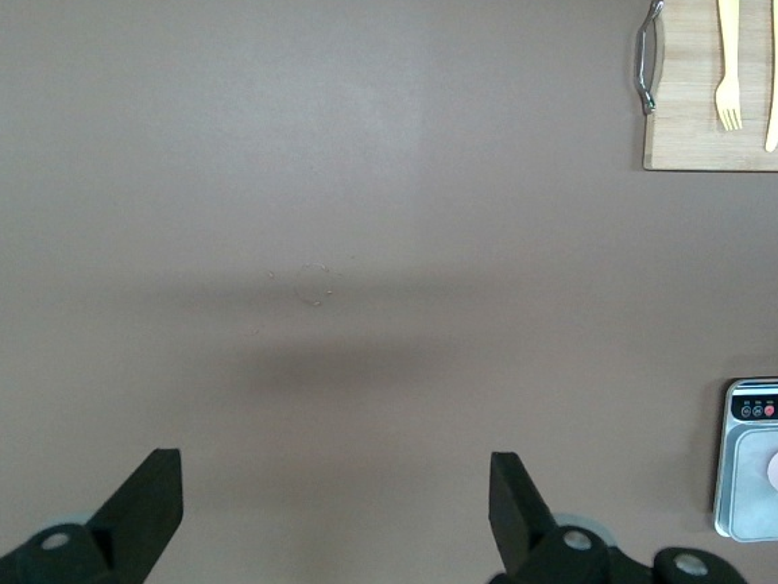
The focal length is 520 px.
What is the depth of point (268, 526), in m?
0.609
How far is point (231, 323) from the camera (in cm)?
56.8
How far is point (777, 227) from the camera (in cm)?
60.3
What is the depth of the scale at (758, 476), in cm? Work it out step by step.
Real size ≈ 20.1 cm
Opposite edges: (755, 378), (755, 541)
Size in pixels = 541 − 378 = 163 px
Depth = focal length × real size ÷ size in pixels = 520 × 20.1 ÷ 163 = 64.1 cm
